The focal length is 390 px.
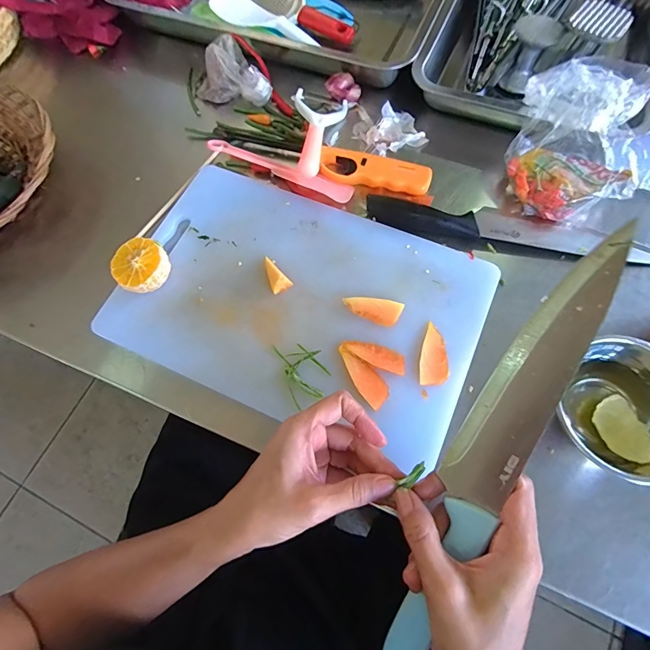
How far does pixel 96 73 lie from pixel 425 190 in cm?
51.9

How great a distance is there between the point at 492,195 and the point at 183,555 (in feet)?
1.51

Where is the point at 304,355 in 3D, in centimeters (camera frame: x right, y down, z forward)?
(-1.9, 2.8, 36.0)

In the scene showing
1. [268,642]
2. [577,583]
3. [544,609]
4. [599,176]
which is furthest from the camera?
[544,609]

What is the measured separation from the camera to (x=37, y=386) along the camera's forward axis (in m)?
1.27

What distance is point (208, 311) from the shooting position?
1.258 ft

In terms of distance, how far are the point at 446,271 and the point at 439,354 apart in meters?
0.09

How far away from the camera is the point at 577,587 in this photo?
0.30 meters

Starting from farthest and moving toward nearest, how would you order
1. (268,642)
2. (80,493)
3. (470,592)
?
(80,493), (268,642), (470,592)

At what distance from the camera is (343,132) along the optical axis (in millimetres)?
473

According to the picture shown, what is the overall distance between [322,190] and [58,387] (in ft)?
4.18

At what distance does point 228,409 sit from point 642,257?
1.877 feet

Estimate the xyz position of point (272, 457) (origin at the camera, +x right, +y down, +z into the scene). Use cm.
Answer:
(-3.6, 9.0, 26.0)

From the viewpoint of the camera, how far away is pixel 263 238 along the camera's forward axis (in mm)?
415

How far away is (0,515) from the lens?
3.705ft

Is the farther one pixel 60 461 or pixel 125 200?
pixel 60 461

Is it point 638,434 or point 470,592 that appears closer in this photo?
point 470,592

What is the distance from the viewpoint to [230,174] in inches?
18.10

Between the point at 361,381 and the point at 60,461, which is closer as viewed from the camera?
the point at 361,381

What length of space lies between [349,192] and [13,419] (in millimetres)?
1409

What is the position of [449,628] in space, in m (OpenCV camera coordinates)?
(0.068, 0.166, 0.212)

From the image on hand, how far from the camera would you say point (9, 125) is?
47.4cm

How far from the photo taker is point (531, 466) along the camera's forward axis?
1.083 ft
